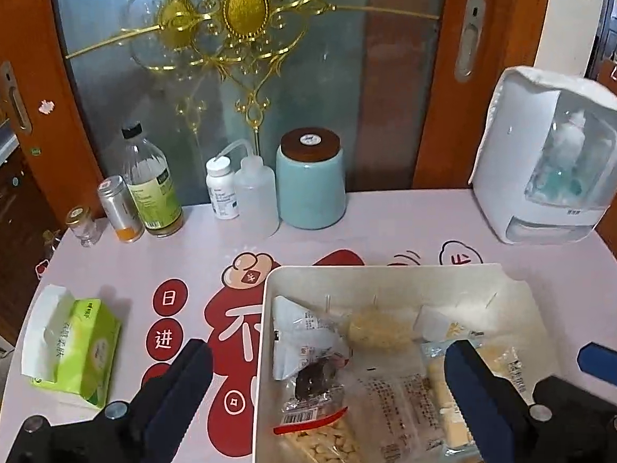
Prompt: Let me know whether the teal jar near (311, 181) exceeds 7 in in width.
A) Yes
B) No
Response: B)

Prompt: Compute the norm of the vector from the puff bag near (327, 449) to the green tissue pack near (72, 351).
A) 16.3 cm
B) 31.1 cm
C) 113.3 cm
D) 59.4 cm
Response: B)

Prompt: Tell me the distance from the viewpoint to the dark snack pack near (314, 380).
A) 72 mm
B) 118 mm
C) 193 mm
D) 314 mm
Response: D)

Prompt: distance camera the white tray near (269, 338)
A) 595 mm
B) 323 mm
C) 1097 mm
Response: B)

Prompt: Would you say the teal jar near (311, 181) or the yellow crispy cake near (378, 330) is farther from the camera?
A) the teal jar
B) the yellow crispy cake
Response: A)

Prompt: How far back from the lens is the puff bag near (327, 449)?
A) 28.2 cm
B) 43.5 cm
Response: A)

